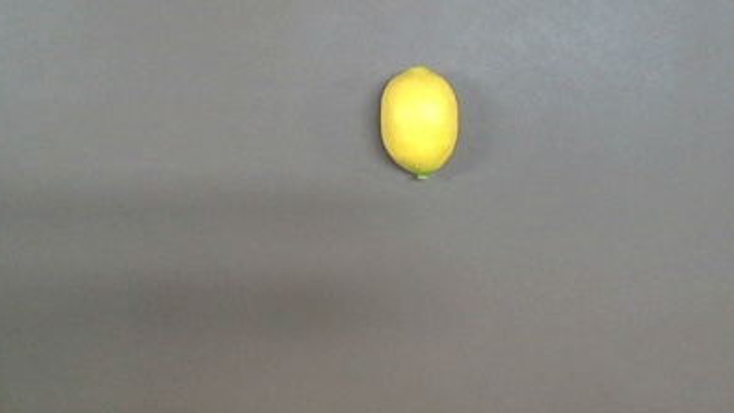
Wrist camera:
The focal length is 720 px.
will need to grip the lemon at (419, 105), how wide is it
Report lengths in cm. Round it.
6 cm
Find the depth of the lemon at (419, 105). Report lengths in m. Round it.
0.56 m
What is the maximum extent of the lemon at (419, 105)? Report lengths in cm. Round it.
9 cm
